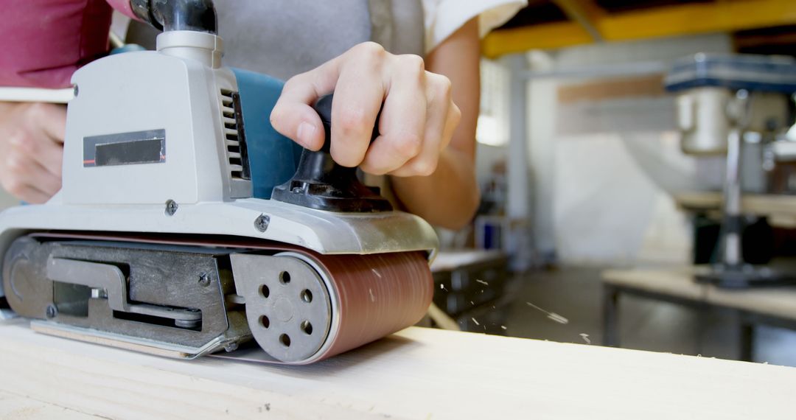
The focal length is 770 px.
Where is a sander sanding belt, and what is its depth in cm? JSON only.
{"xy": [352, 280], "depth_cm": 39.9}
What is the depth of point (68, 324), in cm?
49.3
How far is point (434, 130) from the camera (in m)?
0.407
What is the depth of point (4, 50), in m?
0.526
